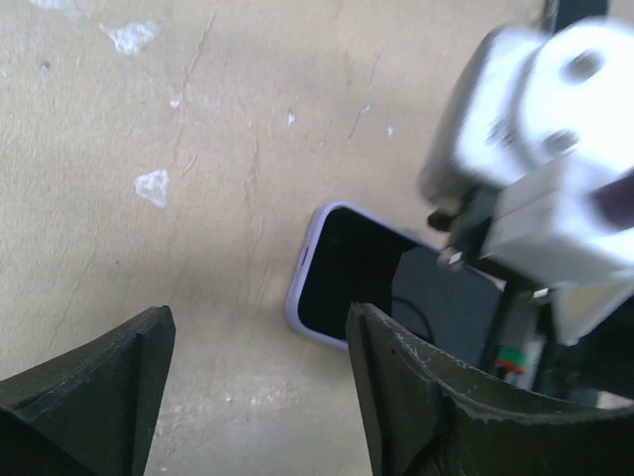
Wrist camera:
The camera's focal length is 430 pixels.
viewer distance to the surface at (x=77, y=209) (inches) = 6.8
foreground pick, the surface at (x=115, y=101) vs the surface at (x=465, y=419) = surface at (x=465, y=419)
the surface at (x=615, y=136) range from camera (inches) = 3.5
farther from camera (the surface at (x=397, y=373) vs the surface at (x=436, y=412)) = surface at (x=397, y=373)
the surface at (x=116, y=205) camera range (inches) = 7.2
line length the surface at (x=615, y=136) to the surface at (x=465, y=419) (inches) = 2.6
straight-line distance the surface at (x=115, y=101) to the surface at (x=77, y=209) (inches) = 2.0
